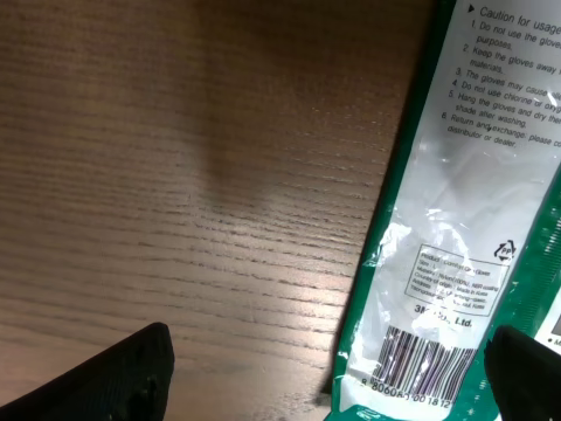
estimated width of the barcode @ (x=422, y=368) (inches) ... 1.4
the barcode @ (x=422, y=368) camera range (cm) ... 15.2
